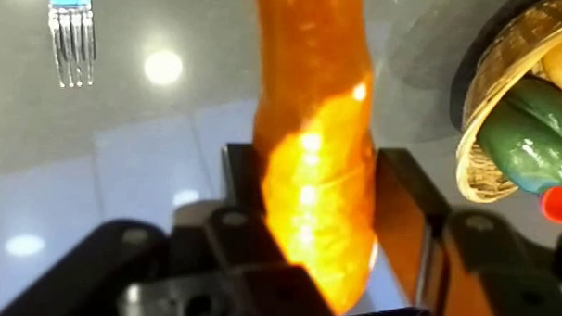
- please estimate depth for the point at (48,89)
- 0.442 meters.
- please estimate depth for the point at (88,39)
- 0.417 meters.
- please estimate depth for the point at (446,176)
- 0.691 meters.
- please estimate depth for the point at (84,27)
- 0.408 meters.
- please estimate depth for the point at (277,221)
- 0.164 meters.
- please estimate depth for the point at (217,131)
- 0.531 meters.
